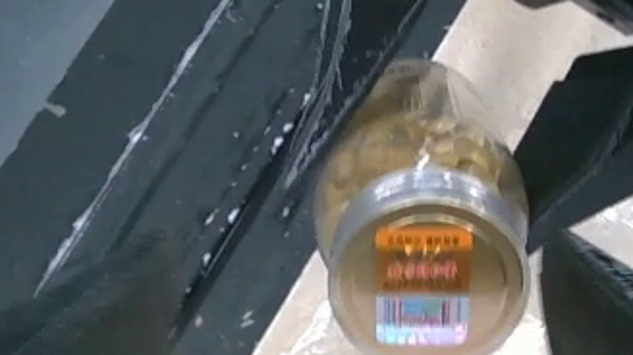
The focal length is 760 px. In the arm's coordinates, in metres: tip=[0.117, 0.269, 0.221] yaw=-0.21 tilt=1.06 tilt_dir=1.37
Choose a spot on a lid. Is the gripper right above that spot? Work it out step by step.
Lid: pixel (427, 278)
Where the gripper would land: (357, 245)
Offset right in the image ~ 0.013 m
Offset up in the image ~ -0.007 m
Image right, in the arm's axes = (cos(yaw), sin(yaw)) = (cos(-0.21), sin(-0.21)) = (0.978, -0.208)
Image up, in the arm's axes = (-sin(yaw), cos(yaw)) = (0.208, 0.978)
Move = offset right * image right + offset up * image up = 0.013 * (0.978, -0.208) + (-0.007) * (0.208, 0.978) = (0.011, -0.010) m
Target = tip + move = (0.117, 0.269) + (0.011, -0.010) = (0.128, 0.259) m
Length of the move = sqrt(0.011**2 + (-0.010)**2) = 0.015 m
Lined up (within 0.02 m)? 0.015 < 0.02, so yes
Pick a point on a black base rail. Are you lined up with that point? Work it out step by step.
Black base rail: pixel (294, 66)
Where the gripper would land: (357, 245)
Offset right in the image ~ -0.037 m
Offset up in the image ~ 0.103 m
Image right, in the arm's axes = (cos(yaw), sin(yaw)) = (cos(-0.21), sin(-0.21)) = (0.978, -0.208)
Image up, in the arm's axes = (-sin(yaw), cos(yaw)) = (0.208, 0.978)
Move = offset right * image right + offset up * image up = -0.037 * (0.978, -0.208) + 0.103 * (0.208, 0.978) = (-0.015, 0.108) m
Target = tip + move = (0.117, 0.269) + (-0.015, 0.108) = (0.102, 0.377) m
Length of the move = sqrt((-0.015)**2 + 0.108**2) = 0.109 m
Lined up (within 0.02 m)? 0.109 >= 0.02, so no
